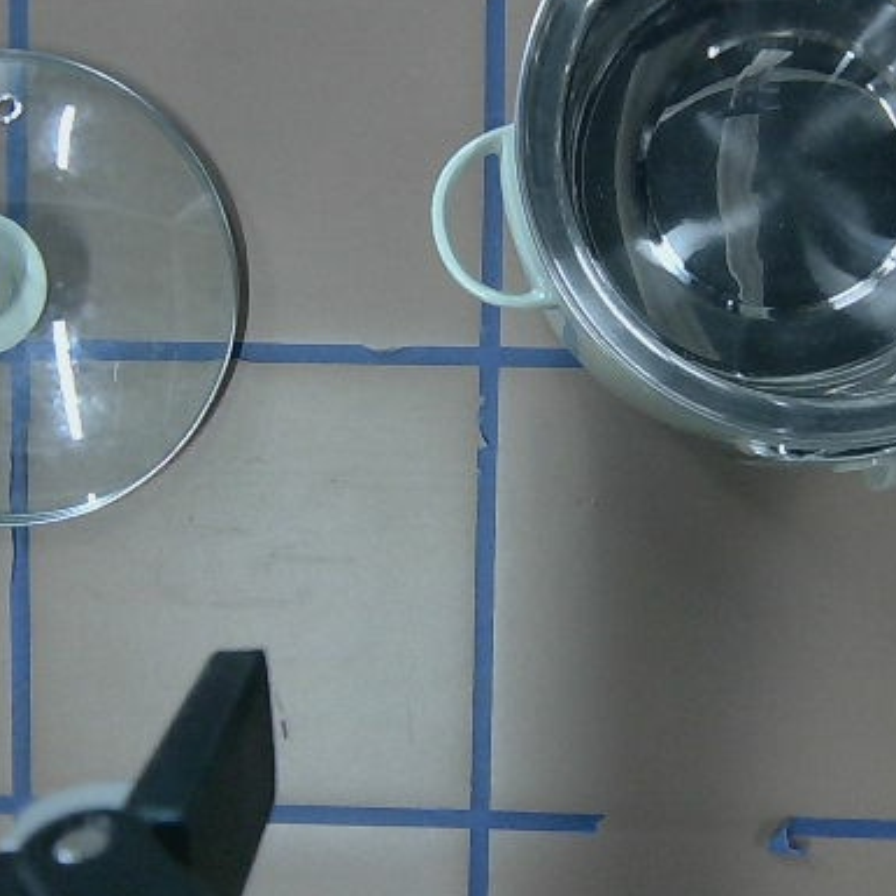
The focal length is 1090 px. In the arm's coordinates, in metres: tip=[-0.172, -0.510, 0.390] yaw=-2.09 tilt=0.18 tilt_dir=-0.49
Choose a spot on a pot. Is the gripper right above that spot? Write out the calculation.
Pot: at (832, 140)
Where the gripper would land: (562, 472)
Error right in the image ~ 0.122 m
Error up in the image ~ 0.154 m
Image right, in the arm's axes = (cos(yaw), sin(yaw)) = (cos(-2.09), sin(-2.09)) = (-0.496, -0.868)
Image up, in the arm's axes = (-sin(yaw), cos(yaw)) = (0.868, -0.496)
Move = error right * image right + error up * image up = 0.122 * (-0.496, -0.868) + 0.154 * (0.868, -0.496) = (0.073, -0.182) m
Goal = tip + move = (-0.172, -0.510) + (0.073, -0.182) = (-0.099, -0.692) m
Length of the move = sqrt(0.073**2 + (-0.182)**2) = 0.196 m
Lined up (within 0.02 m)? 0.196 >= 0.02, so no
